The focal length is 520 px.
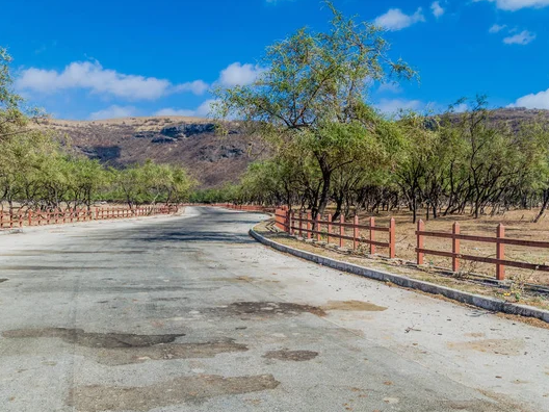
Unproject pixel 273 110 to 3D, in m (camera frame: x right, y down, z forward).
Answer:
(-0.02, -4.08, 22.24)

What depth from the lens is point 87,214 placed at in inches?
1770

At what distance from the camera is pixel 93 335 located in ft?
20.4

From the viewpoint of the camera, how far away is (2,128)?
1007 inches

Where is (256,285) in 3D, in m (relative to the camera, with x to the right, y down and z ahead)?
(-0.37, 1.62, 10.55)

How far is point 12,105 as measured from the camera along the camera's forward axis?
83.7 ft

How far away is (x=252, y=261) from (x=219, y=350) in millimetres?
9512

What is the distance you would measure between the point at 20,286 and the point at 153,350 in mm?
5519

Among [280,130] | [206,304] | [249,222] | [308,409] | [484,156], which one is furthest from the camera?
[249,222]

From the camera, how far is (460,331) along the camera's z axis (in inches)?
275

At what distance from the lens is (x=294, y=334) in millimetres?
6472

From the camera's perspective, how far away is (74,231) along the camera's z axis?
99.1 ft

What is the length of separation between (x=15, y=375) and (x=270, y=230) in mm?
24936

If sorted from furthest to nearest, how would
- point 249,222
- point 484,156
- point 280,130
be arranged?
1. point 249,222
2. point 484,156
3. point 280,130

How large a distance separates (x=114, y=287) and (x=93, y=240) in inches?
529

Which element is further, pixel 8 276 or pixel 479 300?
pixel 8 276

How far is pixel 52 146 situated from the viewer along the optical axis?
2775 centimetres

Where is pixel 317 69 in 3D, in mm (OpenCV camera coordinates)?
(1768, -5605, 21288)

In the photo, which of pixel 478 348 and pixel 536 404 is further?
pixel 478 348

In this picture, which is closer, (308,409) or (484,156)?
(308,409)

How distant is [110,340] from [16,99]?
2344cm

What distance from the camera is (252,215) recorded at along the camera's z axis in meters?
69.5

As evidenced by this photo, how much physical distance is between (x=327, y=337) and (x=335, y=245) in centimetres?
1306
